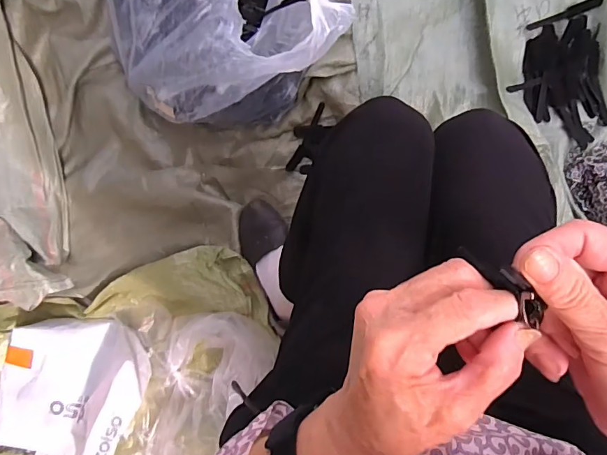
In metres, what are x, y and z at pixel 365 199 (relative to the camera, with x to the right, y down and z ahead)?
(0.059, -0.025, 0.396)

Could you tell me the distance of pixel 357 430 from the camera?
0.720 feet

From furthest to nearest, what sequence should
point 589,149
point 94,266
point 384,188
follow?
point 94,266, point 589,149, point 384,188

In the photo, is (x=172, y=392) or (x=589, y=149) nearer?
(x=589, y=149)

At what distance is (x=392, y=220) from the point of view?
0.398 meters

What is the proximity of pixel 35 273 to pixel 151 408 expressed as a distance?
31.4 centimetres

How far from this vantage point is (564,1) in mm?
687

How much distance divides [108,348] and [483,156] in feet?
2.370

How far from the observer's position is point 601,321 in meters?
0.178

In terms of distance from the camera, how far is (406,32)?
2.380 feet

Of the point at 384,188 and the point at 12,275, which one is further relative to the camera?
the point at 12,275

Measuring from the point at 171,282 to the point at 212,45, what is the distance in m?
0.403

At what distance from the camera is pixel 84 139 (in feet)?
2.966

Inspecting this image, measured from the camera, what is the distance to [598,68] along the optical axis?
2.181 feet

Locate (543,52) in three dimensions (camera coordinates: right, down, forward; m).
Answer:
(0.398, -0.289, 0.684)

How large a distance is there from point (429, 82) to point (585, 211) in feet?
1.096

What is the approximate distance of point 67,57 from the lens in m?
0.875

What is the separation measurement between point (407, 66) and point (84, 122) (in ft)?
2.048

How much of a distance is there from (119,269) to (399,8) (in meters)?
0.699

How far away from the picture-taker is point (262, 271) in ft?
2.499

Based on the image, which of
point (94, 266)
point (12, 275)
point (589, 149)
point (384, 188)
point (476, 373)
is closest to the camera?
point (476, 373)

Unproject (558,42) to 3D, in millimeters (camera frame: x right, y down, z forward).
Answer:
(421, -304, 680)

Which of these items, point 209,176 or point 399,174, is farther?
point 209,176
